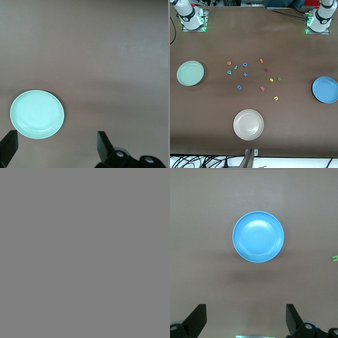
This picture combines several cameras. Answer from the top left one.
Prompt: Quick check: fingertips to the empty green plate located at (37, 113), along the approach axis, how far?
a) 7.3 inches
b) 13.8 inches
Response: b)

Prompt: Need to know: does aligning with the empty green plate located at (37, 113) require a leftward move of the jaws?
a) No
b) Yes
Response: b)

